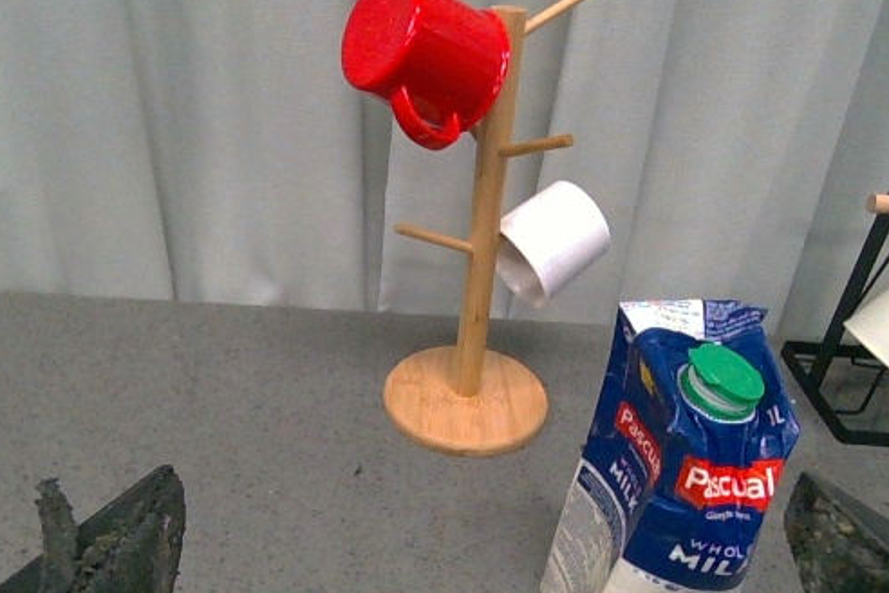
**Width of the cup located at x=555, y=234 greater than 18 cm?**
No.

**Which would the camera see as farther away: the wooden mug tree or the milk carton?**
For the wooden mug tree versus the milk carton, the deeper object is the wooden mug tree.

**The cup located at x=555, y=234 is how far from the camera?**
The distance from the camera to the cup located at x=555, y=234 comes out to 49.8 cm.

